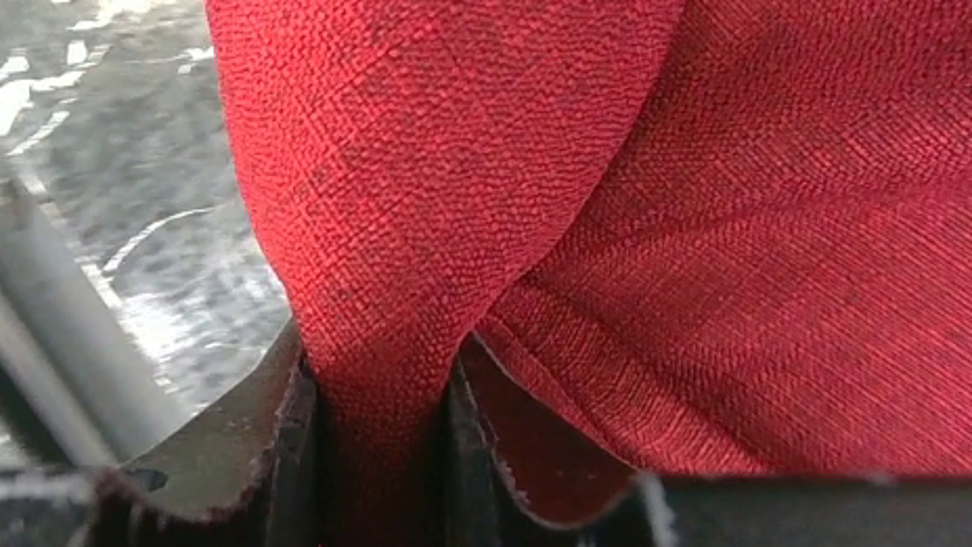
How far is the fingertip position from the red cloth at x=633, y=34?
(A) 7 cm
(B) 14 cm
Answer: A
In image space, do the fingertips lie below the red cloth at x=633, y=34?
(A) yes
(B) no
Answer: A
